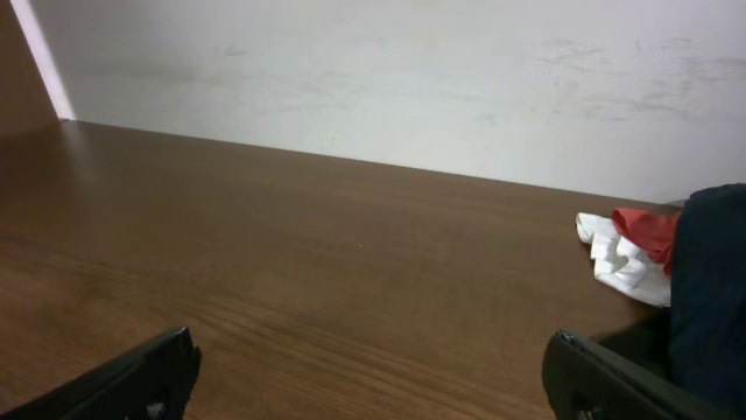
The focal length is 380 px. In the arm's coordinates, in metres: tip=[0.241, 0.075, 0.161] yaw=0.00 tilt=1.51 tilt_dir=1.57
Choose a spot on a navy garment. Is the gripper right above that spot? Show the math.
Navy garment: pixel (711, 291)
Spot straight below the gripper: below the image
Error right in the image ≈ 0.273 m
Error up in the image ≈ 0.170 m
Image right, in the arm's axes = (cos(yaw), sin(yaw)) = (cos(0.00), sin(0.00)) = (1.000, 0.000)
Image up, in the arm's axes = (-sin(yaw), cos(yaw)) = (0.000, 1.000)
Move = error right * image right + error up * image up = 0.273 * (1.000, 0.000) + 0.170 * (0.000, 1.000) = (0.273, 0.170) m
Target = tip + move = (0.241, 0.075) + (0.273, 0.170) = (0.514, 0.245) m
Length of the move = sqrt(0.273^2 + 0.170^2) = 0.322 m
Lined up (within 0.02 m)? 0.322 >= 0.02, so no
